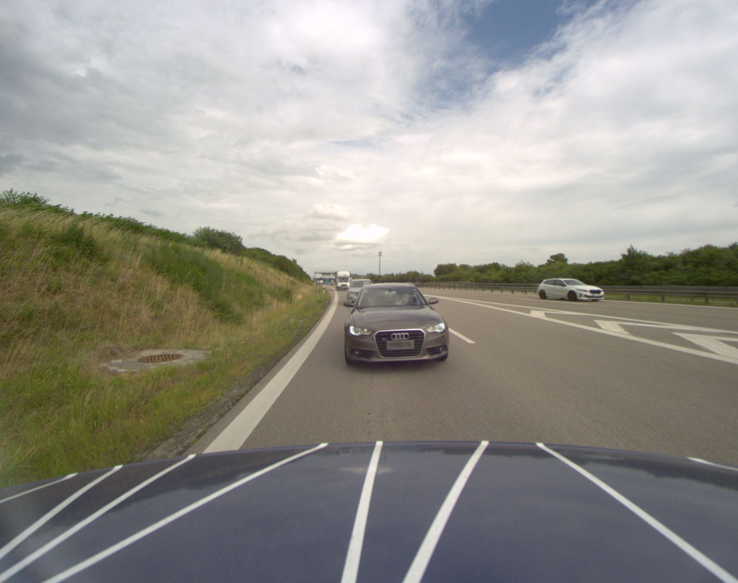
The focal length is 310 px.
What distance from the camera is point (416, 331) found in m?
5.10

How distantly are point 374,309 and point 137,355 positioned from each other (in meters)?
5.49

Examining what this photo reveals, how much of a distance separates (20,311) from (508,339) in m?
11.0

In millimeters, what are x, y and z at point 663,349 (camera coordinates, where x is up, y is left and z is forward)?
(-1257, -6419, 6579)

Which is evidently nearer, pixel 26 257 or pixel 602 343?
pixel 602 343

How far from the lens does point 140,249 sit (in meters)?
14.1

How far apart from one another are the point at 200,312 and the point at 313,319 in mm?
4509

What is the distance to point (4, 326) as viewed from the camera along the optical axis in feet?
20.8

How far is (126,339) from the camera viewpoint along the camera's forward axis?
8.21 meters

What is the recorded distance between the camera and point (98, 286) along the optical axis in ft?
31.8

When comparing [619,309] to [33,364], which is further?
[619,309]

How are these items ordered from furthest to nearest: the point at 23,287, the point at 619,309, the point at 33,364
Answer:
the point at 619,309
the point at 23,287
the point at 33,364

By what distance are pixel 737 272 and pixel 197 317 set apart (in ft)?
146

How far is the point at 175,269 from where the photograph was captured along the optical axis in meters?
13.7

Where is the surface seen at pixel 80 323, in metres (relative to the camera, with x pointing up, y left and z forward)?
(-0.73, 6.56, 7.40)

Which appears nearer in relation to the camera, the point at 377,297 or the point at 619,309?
the point at 377,297

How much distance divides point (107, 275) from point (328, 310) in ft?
31.0

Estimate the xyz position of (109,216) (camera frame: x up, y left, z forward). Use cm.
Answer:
(585, 2010, 2494)

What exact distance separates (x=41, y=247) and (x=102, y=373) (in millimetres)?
6466

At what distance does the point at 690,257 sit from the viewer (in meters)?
33.5

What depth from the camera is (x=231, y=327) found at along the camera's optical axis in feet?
42.8

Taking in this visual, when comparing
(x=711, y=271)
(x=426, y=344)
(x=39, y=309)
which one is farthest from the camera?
(x=711, y=271)

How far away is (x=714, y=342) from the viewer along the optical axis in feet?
22.8
